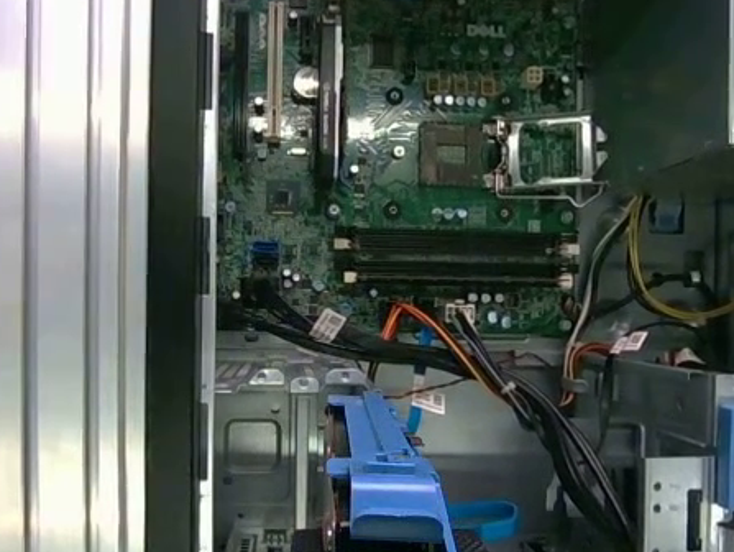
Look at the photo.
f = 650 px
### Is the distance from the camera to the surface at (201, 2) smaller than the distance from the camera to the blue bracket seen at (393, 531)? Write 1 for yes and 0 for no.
0

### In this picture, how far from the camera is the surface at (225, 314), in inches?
Estimated at 15.6 in.

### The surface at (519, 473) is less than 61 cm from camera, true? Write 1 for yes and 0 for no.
1

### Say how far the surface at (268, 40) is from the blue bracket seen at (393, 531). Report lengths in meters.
Roughly 0.365 m.

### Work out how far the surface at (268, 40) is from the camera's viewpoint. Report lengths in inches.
I'd say 16.5 in.

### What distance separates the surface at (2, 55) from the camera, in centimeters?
It's 42.6 cm away.

